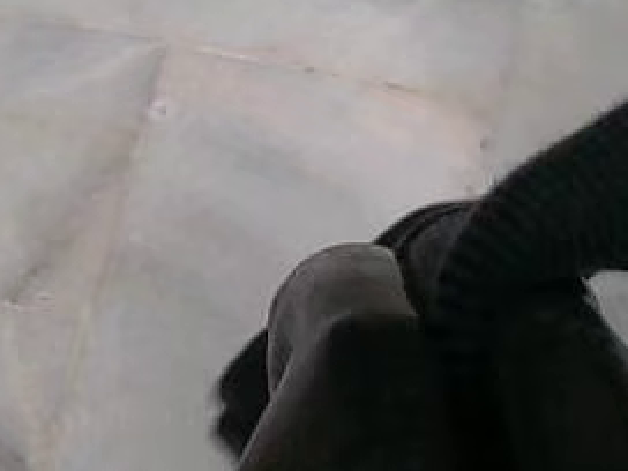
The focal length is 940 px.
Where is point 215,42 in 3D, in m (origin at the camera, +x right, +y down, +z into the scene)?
(-0.082, -0.158, 0.764)

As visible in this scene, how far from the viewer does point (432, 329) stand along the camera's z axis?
6.7 cm

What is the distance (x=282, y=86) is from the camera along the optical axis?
29.24 inches

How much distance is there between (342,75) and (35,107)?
0.844 ft

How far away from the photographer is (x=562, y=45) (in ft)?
2.367

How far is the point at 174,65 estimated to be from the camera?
0.762 m

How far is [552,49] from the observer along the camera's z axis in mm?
722

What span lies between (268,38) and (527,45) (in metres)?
0.204

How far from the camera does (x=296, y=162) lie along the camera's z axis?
72.0 cm

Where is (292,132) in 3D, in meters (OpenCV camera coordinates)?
(-0.019, -0.080, 0.729)

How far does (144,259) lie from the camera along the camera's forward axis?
2.333ft

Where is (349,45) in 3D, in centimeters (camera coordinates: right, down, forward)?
(2.7, -15.1, 74.6)

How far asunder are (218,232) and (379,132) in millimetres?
145

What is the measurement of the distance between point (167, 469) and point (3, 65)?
375 millimetres

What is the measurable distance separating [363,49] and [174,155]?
0.172 metres

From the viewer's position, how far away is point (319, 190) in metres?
0.710

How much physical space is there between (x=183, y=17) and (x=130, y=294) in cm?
24.1

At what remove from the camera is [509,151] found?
699 millimetres
